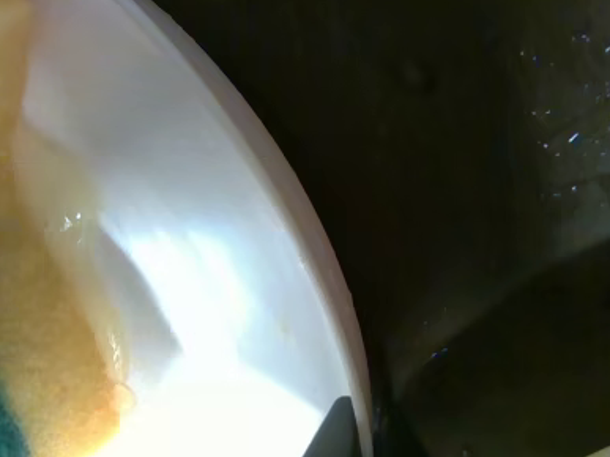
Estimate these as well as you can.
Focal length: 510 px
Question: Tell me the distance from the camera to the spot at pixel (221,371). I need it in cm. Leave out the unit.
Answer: 11.2

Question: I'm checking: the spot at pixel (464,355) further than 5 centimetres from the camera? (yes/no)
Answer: yes

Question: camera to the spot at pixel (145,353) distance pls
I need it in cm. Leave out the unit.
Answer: 12.0

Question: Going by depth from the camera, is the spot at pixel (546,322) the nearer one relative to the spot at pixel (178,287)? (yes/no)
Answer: yes

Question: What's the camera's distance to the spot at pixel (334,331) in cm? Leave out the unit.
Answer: 9.4

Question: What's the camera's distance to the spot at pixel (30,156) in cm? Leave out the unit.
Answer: 11.4

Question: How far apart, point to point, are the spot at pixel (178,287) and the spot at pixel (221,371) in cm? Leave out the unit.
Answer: 2.0

